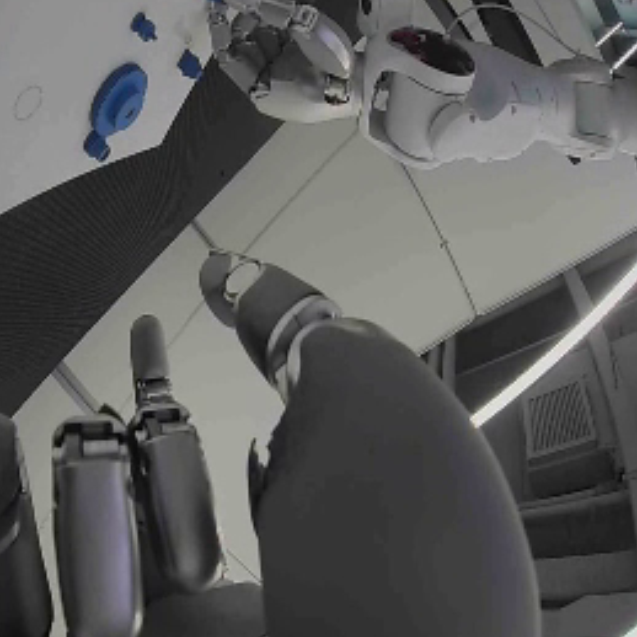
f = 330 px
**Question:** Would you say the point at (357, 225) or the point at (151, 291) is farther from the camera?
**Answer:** the point at (357, 225)

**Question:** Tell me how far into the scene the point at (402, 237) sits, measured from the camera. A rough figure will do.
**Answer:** 151 centimetres

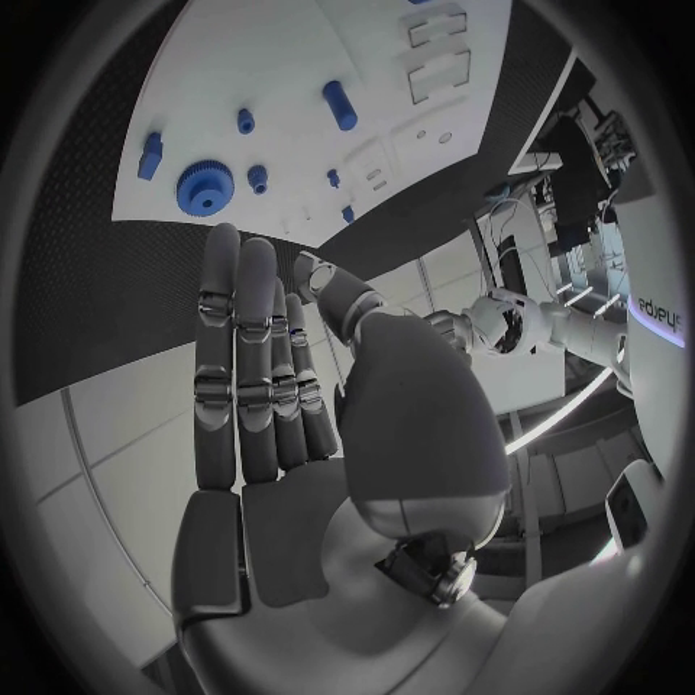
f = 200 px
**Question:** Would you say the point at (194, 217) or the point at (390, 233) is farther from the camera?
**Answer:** the point at (390, 233)

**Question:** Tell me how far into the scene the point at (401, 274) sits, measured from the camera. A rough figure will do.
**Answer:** 146 centimetres

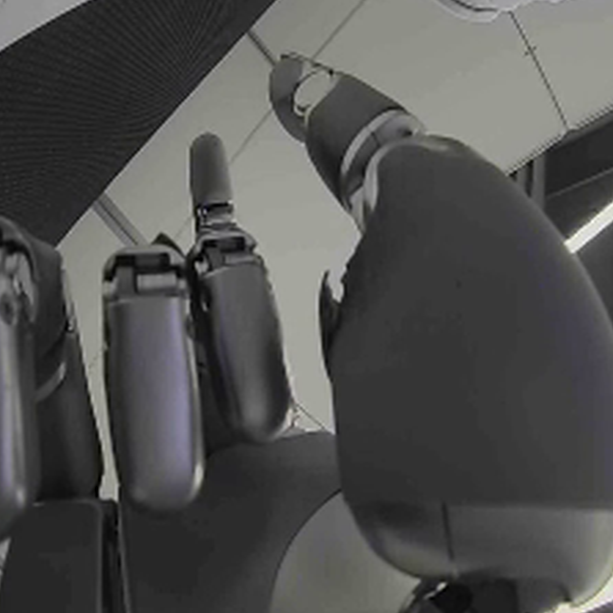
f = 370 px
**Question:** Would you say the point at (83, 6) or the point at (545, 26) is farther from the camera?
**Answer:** the point at (545, 26)

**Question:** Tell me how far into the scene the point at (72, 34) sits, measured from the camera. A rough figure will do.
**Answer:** 26 centimetres

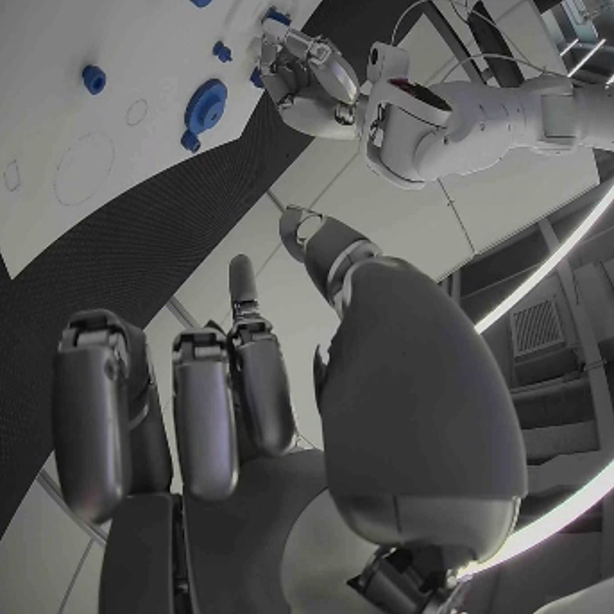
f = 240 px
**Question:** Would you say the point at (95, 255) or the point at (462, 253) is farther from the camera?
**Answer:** the point at (462, 253)

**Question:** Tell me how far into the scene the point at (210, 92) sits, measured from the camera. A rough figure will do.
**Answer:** 22 centimetres

